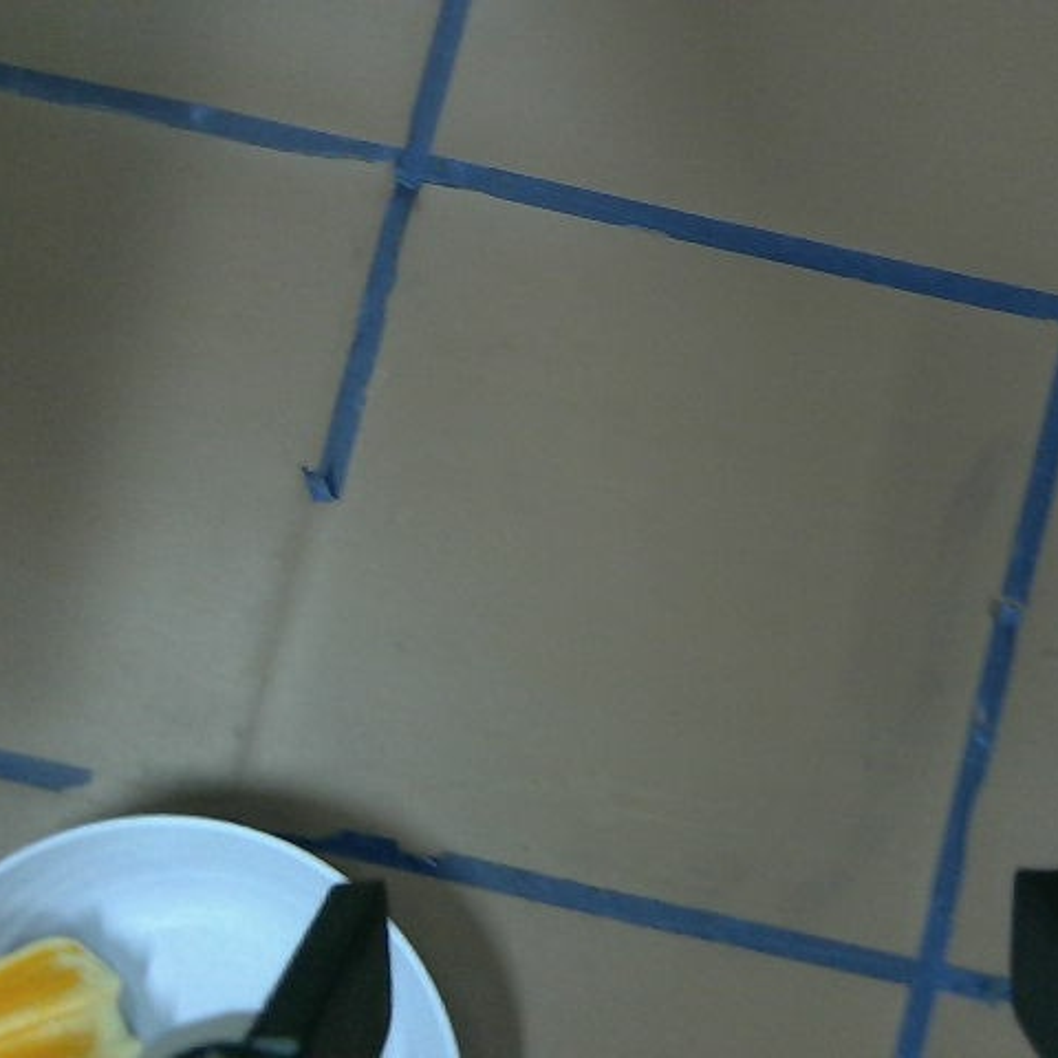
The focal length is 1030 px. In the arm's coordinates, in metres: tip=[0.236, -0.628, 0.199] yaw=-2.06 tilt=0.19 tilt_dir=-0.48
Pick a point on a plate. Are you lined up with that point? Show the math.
Plate: pixel (199, 904)
Spot straight below the gripper: (655, 736)
Offset right in the picture: about -0.161 m
Offset up in the picture: about -0.055 m
Picture right, in the arm's axes = (cos(yaw), sin(yaw)) = (cos(-2.06), sin(-2.06)) = (-0.470, -0.883)
Picture up, in the arm's axes = (-sin(yaw), cos(yaw)) = (0.883, -0.470)
Move = offset right * picture right + offset up * picture up = -0.161 * (-0.470, -0.883) + (-0.055) * (0.883, -0.470) = (0.027, 0.168) m
Goal = tip + move = (0.236, -0.628) + (0.027, 0.168) = (0.263, -0.460) m
Distance to move = sqrt(0.027^2 + 0.168^2) = 0.170 m
Lined up (within 0.02 m)? 0.170 >= 0.02, so no
